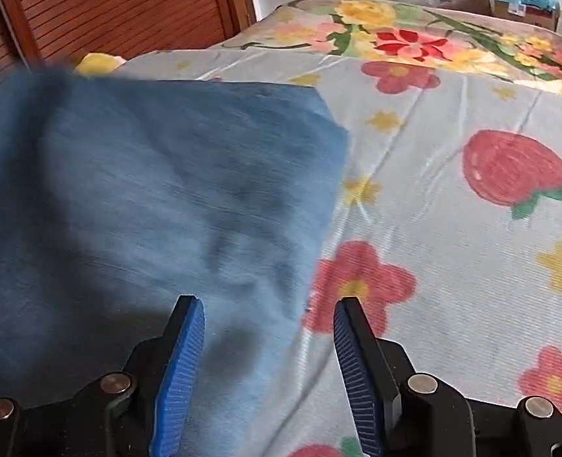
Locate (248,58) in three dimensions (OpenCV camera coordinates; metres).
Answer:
(-0.031, -0.165, 0.365)

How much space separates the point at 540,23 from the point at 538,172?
1629 mm

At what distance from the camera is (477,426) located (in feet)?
0.23

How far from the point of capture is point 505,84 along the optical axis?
279mm

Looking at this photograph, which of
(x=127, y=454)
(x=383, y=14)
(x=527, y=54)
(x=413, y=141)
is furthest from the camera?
(x=383, y=14)

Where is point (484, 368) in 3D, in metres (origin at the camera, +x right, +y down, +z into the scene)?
(0.085, 0.059, 0.145)

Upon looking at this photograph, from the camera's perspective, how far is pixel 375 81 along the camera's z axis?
30.1cm

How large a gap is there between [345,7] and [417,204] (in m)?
1.35

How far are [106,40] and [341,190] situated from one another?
85.1cm

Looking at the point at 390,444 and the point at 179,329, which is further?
the point at 179,329

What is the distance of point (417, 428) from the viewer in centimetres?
7.3

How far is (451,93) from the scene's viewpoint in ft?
0.91

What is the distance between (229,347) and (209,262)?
3.5 cm

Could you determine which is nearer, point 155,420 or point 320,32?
point 155,420

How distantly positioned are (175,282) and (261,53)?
296 mm

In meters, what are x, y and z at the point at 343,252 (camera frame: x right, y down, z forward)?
(0.031, 0.012, 0.197)

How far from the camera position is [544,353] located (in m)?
0.14

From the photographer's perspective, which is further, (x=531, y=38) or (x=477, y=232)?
(x=531, y=38)

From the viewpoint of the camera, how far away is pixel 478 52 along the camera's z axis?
3.329ft

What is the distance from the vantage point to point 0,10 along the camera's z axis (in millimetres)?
557

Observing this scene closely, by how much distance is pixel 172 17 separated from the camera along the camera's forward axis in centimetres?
97.5

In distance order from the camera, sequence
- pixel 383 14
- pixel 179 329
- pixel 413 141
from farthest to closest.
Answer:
pixel 383 14
pixel 413 141
pixel 179 329

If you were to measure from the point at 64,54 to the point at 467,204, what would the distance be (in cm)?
85.7
